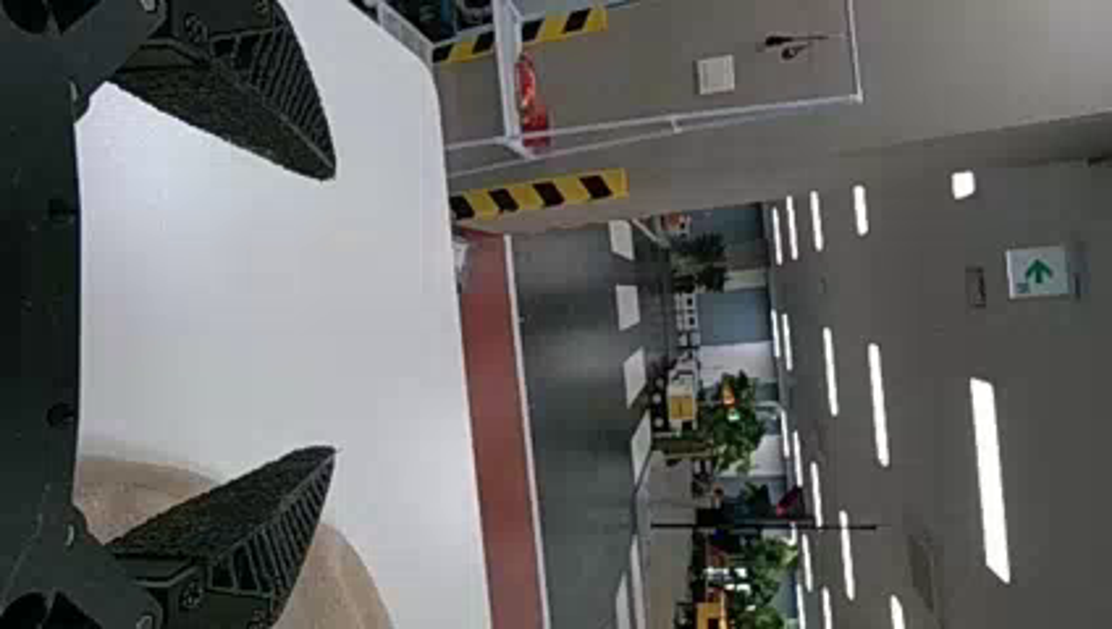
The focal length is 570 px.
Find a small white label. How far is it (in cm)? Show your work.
Pixel: (1037, 266)
Opposite edges: (1037, 250), (1040, 297)
Apparent span = √((1040 − 1037)² + (297 − 250)²) = 47 px
True span ≈ 21.8 cm
Depth = focal length × true span ÷ apparent span = 570 × 21.8 ÷ 47 = 264.4 cm
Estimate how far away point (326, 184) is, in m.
0.424
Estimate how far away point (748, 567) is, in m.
9.928
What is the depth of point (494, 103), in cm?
226.5
